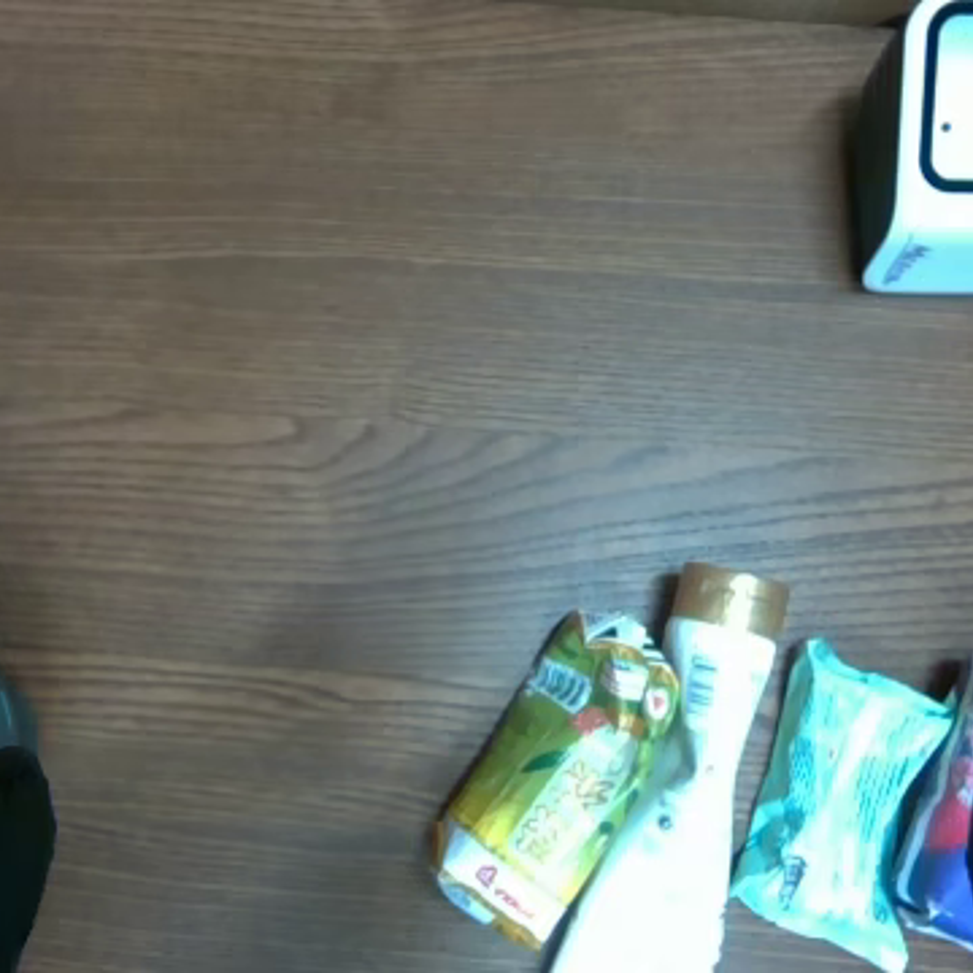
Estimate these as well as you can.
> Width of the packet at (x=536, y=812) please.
6.5 centimetres
